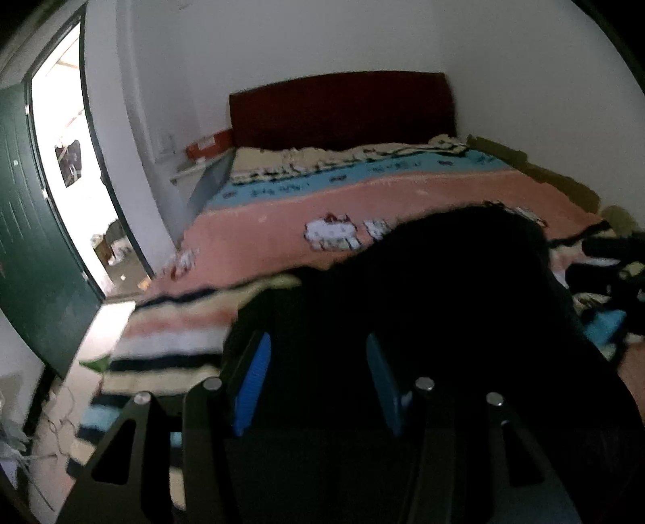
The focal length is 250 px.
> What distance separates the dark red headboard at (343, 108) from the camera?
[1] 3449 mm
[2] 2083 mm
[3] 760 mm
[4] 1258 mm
[4] 1258 mm
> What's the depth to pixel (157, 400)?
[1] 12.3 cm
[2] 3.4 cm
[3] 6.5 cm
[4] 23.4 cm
[3] 6.5 cm
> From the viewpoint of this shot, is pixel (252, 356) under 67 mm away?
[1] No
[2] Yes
[1] No
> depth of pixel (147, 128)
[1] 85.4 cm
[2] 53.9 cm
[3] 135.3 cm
[1] 85.4 cm
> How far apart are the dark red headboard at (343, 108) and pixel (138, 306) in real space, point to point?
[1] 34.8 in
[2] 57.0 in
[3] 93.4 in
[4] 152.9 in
[2] 57.0 in
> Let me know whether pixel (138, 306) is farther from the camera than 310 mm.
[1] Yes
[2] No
[1] Yes
